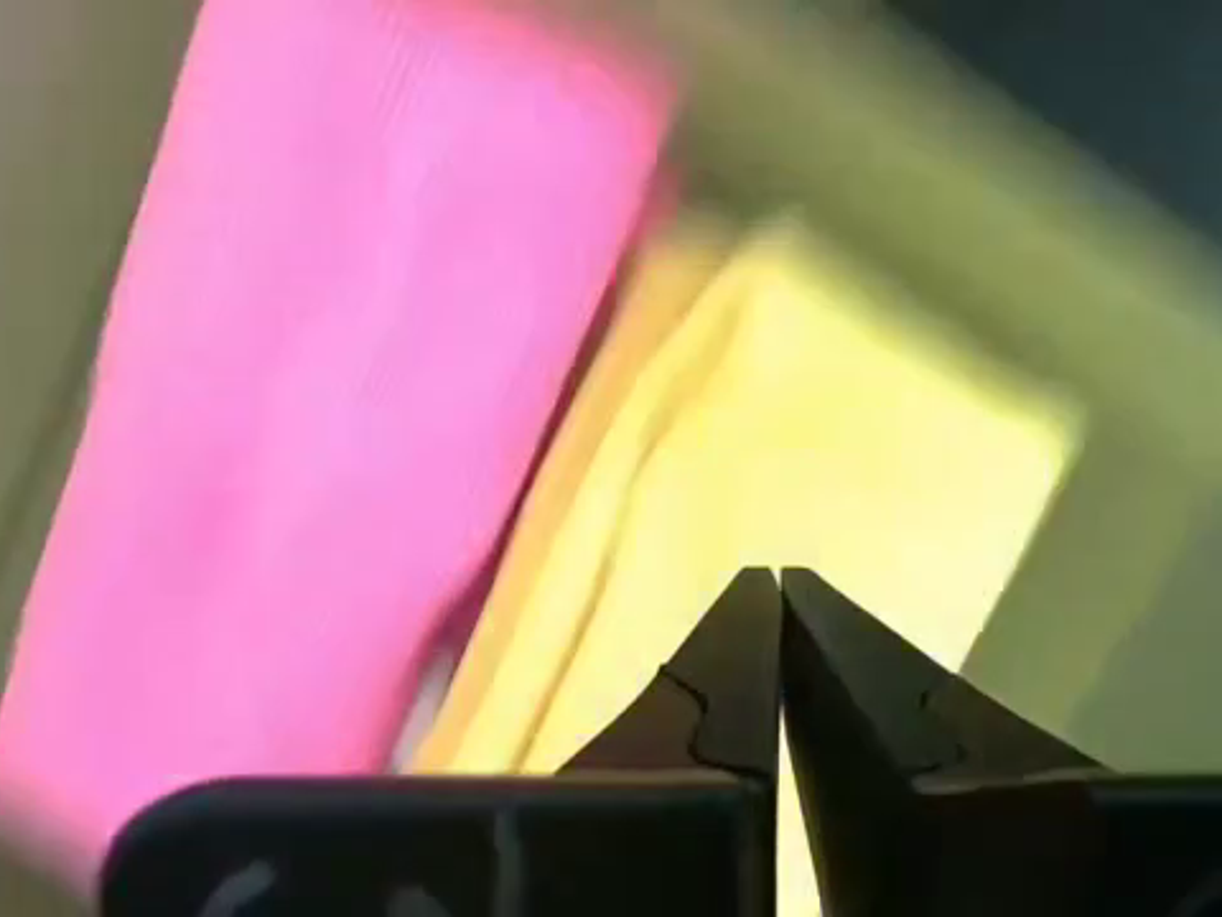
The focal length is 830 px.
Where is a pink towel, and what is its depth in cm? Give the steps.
Pixel: (406, 156)
Opposite edges: (94, 383), (508, 510)
Size in the image = √((508 − 94)² + (510 − 383)²) = 433 px
Physical size ≈ 8.1 cm
Distance from the camera = focal length × physical size ÷ size in the image = 830 × 8.1 ÷ 433 = 15.5 cm
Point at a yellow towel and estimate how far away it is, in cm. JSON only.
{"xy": [826, 444], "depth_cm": 17.5}
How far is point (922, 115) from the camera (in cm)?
17.0
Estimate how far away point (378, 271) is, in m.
0.155
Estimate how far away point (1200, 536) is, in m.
0.205
